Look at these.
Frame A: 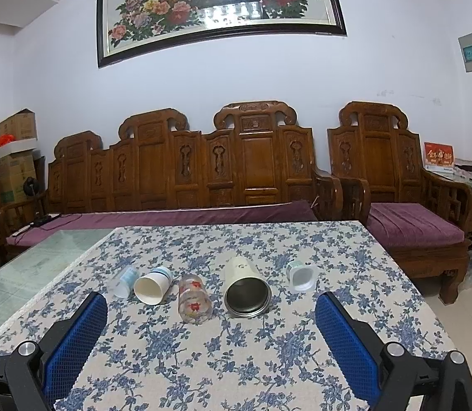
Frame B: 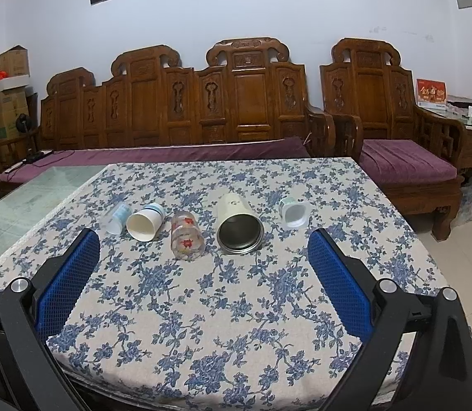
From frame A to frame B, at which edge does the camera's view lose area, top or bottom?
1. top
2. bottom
1

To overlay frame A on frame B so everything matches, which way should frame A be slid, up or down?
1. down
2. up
2

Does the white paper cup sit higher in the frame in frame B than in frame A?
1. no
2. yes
2

